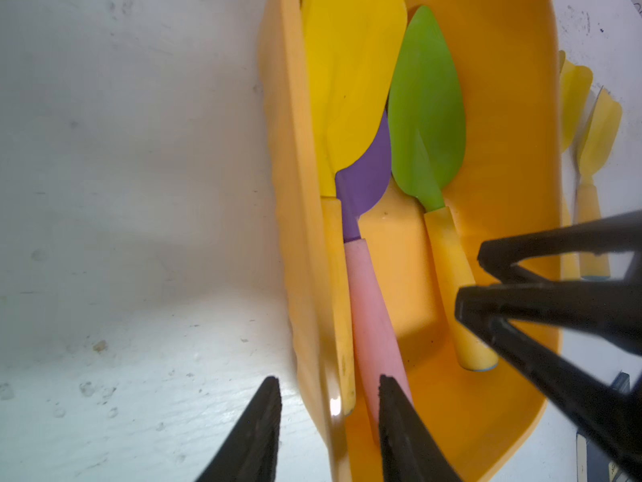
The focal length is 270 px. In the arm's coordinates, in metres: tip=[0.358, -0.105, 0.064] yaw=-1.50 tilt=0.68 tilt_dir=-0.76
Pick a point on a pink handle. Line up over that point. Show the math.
Pink handle: pixel (379, 358)
Going straight down, the gripper lands at: (336, 390)
Error right in the picture ≈ 0.042 m
Error up in the picture ≈ -0.010 m, after correcting for the viewing angle (in raw pixels, the point is above the landing spot)
Picture right, in the arm's axes = (cos(yaw), sin(yaw)) = (cos(-1.50), sin(-1.50)) = (0.071, -0.997)
Picture up, in the arm's axes = (-sin(yaw), cos(yaw)) = (0.997, 0.071)
Move = error right × picture right + error up × picture up = 0.042 × (0.071, -0.997) + (-0.010) × (0.997, 0.071) = (-0.007, -0.043) m
Target = tip + move = (0.358, -0.105) + (-0.007, -0.043) = (0.351, -0.148) m
Distance to move = √((-0.007)² + (-0.043)²) = 0.044 m
Already lined up (within 0.02 m)? 0.044 ≥ 0.02, so no
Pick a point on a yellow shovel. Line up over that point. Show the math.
Yellow shovel: pixel (352, 31)
Going straight down, the gripper lands at: (336, 390)
Error right in the picture ≈ 0.032 m
Error up in the picture ≈ 0.147 m
Picture right, in the arm's axes = (cos(yaw), sin(yaw)) = (cos(-1.50), sin(-1.50)) = (0.071, -0.997)
Picture up, in the arm's axes = (-sin(yaw), cos(yaw)) = (0.997, 0.071)
Move = error right × picture right + error up × picture up = 0.032 × (0.071, -0.997) + 0.147 × (0.997, 0.071) = (0.149, -0.021) m
Target = tip + move = (0.358, -0.105) + (0.149, -0.021) = (0.507, -0.126) m
Distance to move = √(0.149² + (-0.021)²) = 0.150 m
Already lined up (within 0.02 m)? 0.150 ≥ 0.02, so no
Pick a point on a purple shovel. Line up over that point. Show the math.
Purple shovel: pixel (363, 179)
Going straight down, the gripper lands at: (336, 390)
Error right in the picture ≈ 0.047 m
Error up in the picture ≈ 0.080 m
Picture right, in the arm's axes = (cos(yaw), sin(yaw)) = (cos(-1.50), sin(-1.50)) = (0.071, -0.997)
Picture up, in the arm's axes = (-sin(yaw), cos(yaw)) = (0.997, 0.071)
Move = error right × picture right + error up × picture up = 0.047 × (0.071, -0.997) + 0.080 × (0.997, 0.071) = (0.083, -0.041) m
Target = tip + move = (0.358, -0.105) + (0.083, -0.041) = (0.441, -0.146) m
Distance to move = √(0.083² + (-0.041)²) = 0.093 m
Already lined up (within 0.02 m)? 0.093 ≥ 0.02, so no
